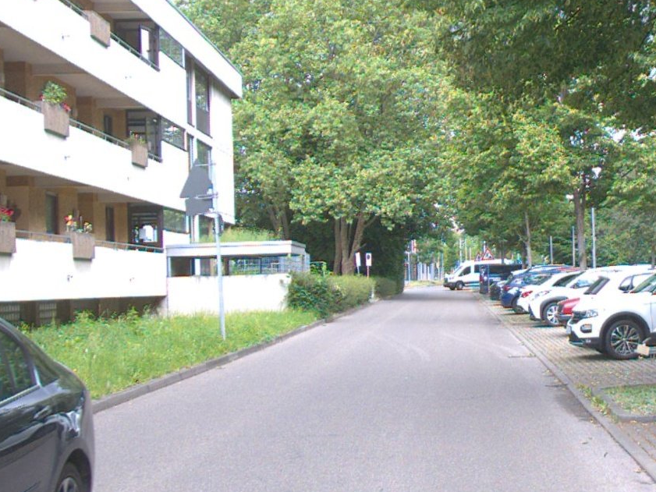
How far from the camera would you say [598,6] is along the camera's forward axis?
47.8 ft

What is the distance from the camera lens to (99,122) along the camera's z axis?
39.1 meters

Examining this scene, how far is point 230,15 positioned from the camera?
77.2 meters

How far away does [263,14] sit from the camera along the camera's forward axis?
81.1 metres

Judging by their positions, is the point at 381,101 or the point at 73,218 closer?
the point at 73,218

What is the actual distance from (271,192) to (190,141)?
23.7 metres

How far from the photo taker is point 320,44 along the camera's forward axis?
72.8 meters

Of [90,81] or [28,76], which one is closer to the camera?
[28,76]

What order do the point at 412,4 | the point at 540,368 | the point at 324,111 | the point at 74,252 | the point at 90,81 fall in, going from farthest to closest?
the point at 324,111
the point at 90,81
the point at 74,252
the point at 540,368
the point at 412,4

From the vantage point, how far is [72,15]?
3681 centimetres

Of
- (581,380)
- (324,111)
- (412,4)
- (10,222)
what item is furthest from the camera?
(324,111)

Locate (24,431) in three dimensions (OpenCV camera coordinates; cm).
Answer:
(-126, 74, 547)

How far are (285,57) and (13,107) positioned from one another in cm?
4747

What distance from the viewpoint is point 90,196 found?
3853 centimetres

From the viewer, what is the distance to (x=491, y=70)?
13.7 metres

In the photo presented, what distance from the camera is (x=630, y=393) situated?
48.8 feet

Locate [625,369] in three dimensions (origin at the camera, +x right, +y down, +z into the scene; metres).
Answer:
(4.57, 1.80, 18.97)

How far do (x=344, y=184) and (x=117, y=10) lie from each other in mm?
33125

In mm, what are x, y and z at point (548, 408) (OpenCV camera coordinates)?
(2599, 1837, 14666)

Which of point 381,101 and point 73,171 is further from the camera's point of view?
point 381,101

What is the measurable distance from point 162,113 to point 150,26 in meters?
2.92

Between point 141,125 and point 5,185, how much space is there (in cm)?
1399

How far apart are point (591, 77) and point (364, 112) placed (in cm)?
5643
